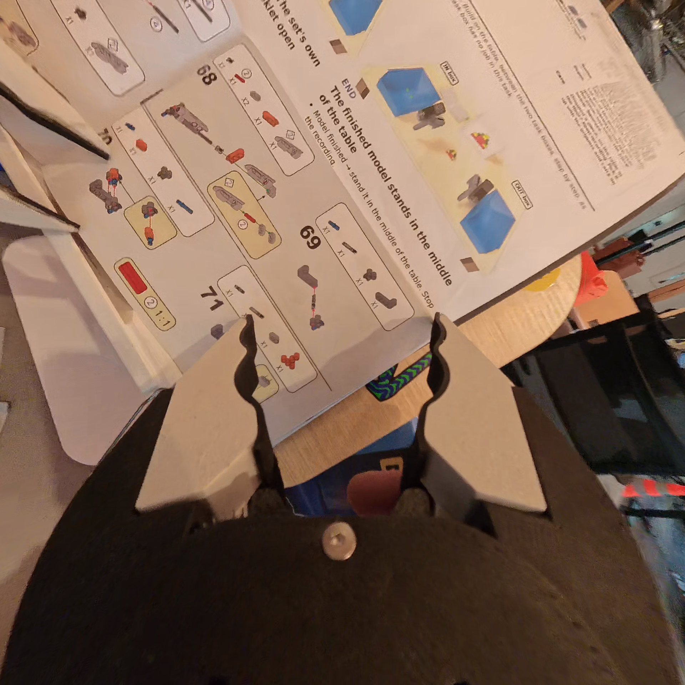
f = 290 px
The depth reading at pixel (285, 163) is 148 mm.
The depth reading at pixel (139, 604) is 42 mm.
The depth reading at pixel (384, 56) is 149 mm.
